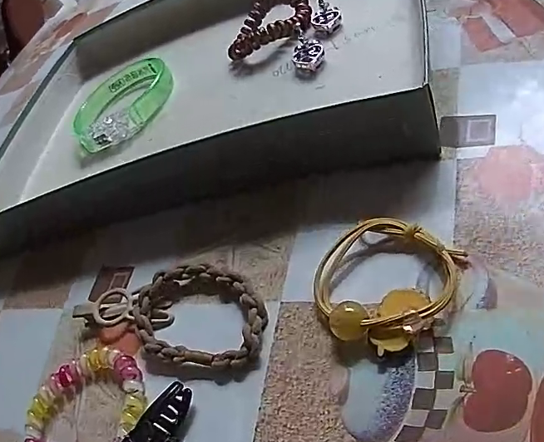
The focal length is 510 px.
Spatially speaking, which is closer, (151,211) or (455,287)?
(455,287)

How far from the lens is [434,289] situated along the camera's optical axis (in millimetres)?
166

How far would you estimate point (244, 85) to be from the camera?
288 mm

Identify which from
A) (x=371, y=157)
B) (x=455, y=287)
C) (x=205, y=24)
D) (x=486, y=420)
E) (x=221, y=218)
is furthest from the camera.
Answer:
(x=205, y=24)

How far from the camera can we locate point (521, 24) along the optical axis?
239 millimetres

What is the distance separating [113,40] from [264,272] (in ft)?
0.986

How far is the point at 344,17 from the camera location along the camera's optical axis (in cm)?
29.9

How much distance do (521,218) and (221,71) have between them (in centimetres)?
21.0

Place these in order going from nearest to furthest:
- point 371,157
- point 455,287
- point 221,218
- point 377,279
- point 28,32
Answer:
point 455,287 → point 377,279 → point 371,157 → point 221,218 → point 28,32

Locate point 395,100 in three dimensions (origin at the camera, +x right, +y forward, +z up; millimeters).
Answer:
(44, 183, 45)

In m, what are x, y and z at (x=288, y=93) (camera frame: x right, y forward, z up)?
(0.006, 0.266, 0.067)

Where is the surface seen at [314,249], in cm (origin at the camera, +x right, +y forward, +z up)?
(1.6, 19.8, -1.1)

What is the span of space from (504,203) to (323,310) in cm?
7.7

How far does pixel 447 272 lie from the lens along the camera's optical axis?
160mm

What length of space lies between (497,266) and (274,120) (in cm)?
10.0

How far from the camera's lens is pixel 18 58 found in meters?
0.604

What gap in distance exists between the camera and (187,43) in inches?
14.41

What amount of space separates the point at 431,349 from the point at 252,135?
0.109 m

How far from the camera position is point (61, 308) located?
246 millimetres

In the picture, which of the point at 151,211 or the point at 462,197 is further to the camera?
the point at 151,211

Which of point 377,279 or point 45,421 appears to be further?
point 45,421

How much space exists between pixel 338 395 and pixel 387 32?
0.667 ft

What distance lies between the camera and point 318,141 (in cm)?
20.5
